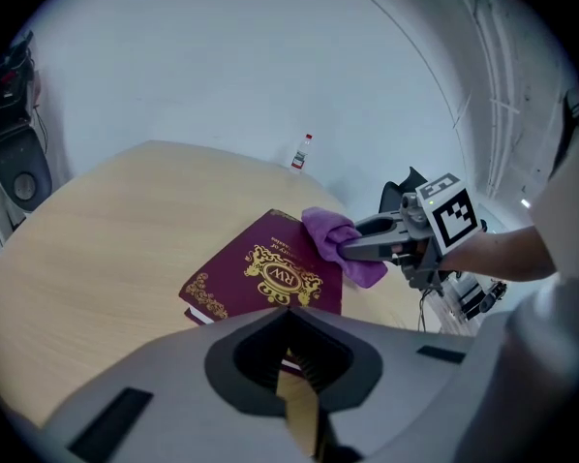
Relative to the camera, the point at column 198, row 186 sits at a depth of 0.332 m.
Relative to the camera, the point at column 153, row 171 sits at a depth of 0.304 m.
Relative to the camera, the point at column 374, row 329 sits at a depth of 0.063 m.
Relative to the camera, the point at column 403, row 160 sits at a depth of 1.097 m.
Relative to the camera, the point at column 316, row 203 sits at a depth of 0.539 m.
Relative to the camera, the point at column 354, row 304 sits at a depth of 0.226 m.
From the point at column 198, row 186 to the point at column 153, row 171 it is 0.164 m.
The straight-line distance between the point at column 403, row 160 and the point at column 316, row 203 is 1.246 m.
